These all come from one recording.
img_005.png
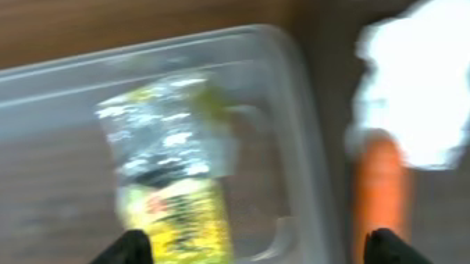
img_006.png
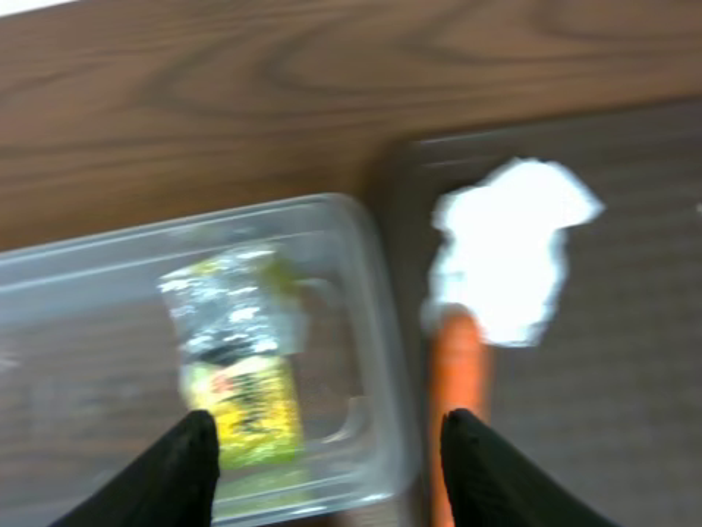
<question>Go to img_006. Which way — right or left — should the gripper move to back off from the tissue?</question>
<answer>Left</answer>
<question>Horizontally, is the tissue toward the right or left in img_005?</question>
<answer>Right</answer>
